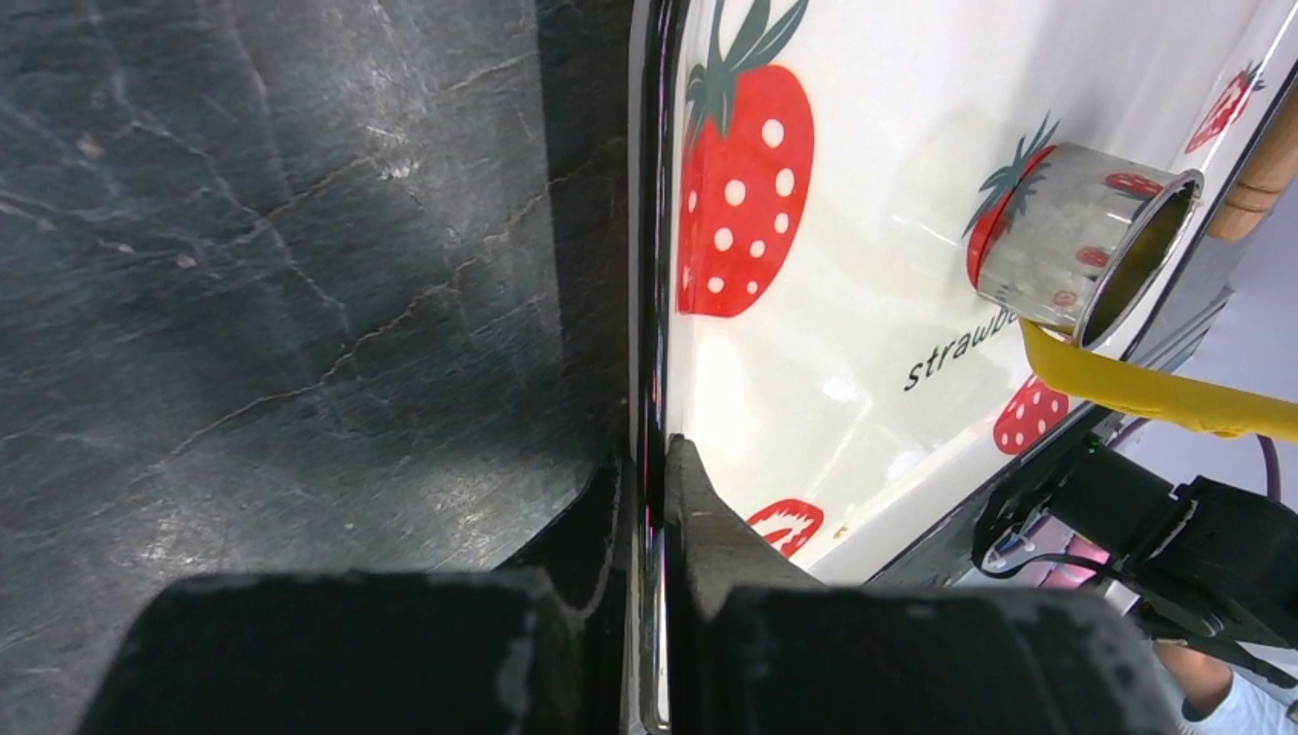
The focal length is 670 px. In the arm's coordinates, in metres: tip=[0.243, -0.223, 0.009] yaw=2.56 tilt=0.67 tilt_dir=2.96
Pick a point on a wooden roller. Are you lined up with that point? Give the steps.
Wooden roller: at (1268, 175)
Spot straight below the gripper: (638, 440)
Gap right in the picture: about 0.375 m
Gap up in the picture: about -0.013 m, ignoring height (the point only appears above the landing spot because of the viewpoint)
Picture right, in the arm's axes = (cos(yaw), sin(yaw)) = (cos(2.56), sin(2.56)) = (-0.836, 0.549)
Picture up, in the arm's axes = (-sin(yaw), cos(yaw)) = (-0.549, -0.836)
Move = gap right * picture right + gap up * picture up = 0.375 * (-0.836, 0.549) + (-0.013) * (-0.549, -0.836) = (-0.306, 0.217) m
New position = tip + move = (0.243, -0.223) + (-0.306, 0.217) = (-0.063, -0.006) m
Length of the move = sqrt((-0.306)^2 + 0.217^2) = 0.375 m
Lined up (within 0.02 m)? 0.375 >= 0.02, so no
